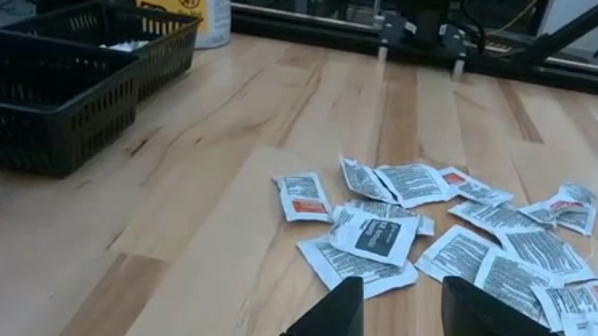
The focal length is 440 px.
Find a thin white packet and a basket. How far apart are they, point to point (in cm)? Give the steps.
Thin white packet: at (469, 187), depth ≈ 34.5 cm
Basket: at (52, 89), depth ≈ 34.3 cm
Offset in the image plane ≈ 33.7 cm
Depth offset = 34.5 − 34.3 = 0.2 cm
Straight-line distance = √(offset in the image plane² + depth offset²) = √(33.7² + 0.2²) = 33.7 cm
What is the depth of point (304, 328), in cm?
7.6
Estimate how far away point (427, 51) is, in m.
0.603
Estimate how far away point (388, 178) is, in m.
0.334
